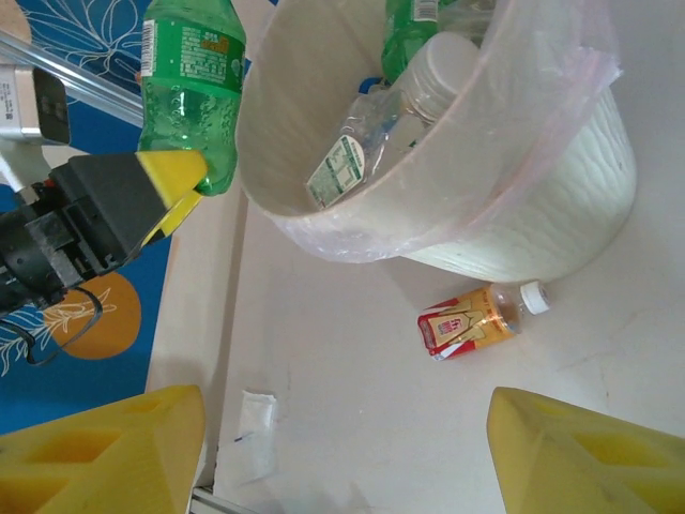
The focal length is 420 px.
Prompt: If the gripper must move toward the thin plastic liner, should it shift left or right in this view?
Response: Right.

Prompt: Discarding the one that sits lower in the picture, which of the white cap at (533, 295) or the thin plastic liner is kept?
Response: The thin plastic liner.

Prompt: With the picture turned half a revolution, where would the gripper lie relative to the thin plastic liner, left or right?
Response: Right.

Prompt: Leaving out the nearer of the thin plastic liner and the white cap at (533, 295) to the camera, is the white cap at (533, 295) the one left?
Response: Yes.

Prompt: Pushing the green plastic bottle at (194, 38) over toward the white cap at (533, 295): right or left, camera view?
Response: Right.

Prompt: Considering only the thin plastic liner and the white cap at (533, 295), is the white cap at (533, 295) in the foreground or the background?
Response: The background.

